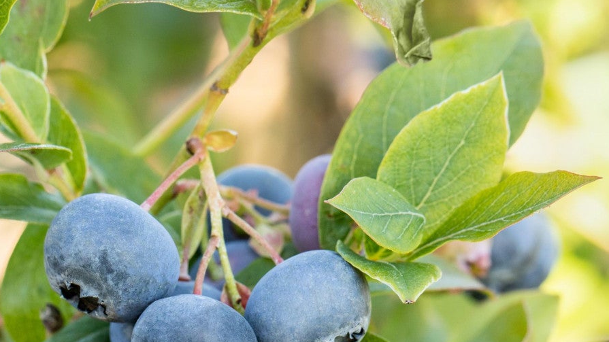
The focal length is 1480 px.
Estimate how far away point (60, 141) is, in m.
0.18
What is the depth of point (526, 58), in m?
0.20
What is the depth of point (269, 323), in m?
0.16
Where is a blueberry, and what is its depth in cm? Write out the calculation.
Position in the image: (109, 256)
Opposite edges: (51, 226), (169, 289)
Apparent span = √((169 - 51)² + (289 - 226)²) = 134 px
True span ≈ 1.5 cm
Distance from the camera = focal length · true span / apparent span = 1480 · 1.5 / 134 = 16.6 cm
